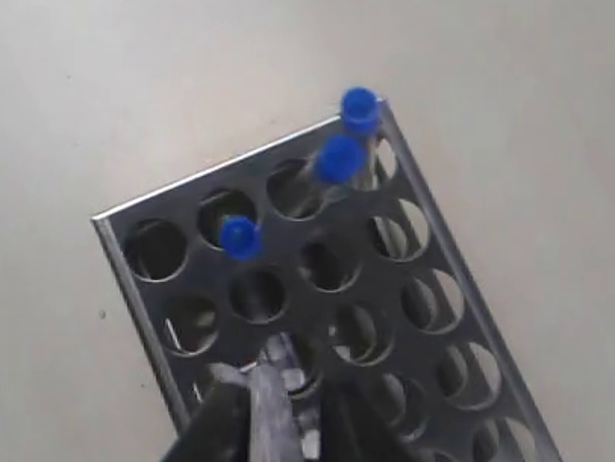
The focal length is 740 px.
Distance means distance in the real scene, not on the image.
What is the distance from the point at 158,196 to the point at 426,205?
0.297 ft

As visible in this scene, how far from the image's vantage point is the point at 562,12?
36.1 centimetres

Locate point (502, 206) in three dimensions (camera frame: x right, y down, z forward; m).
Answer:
(0.088, -0.011, 0.342)

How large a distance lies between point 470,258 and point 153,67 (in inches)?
6.69

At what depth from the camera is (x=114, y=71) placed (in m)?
0.346

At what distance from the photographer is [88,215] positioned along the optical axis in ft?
1.090

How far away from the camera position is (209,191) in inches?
9.67

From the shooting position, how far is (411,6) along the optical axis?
0.359m

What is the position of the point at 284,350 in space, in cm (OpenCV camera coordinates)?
(-0.8, 3.9, 24.2)

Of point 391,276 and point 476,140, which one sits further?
point 476,140

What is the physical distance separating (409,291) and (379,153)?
0.048m

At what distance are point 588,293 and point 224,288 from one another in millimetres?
179

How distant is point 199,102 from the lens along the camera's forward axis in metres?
0.345

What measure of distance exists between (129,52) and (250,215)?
14.2 cm

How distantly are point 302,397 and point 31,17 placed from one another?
0.228 meters

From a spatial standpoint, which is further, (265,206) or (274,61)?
(274,61)

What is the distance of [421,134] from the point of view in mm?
347

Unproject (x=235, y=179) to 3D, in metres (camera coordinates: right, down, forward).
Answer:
(-0.024, -0.017, 0.246)

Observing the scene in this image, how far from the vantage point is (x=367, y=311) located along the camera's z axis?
0.246 m

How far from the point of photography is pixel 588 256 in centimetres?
34.0

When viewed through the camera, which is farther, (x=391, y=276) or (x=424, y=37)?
(x=424, y=37)
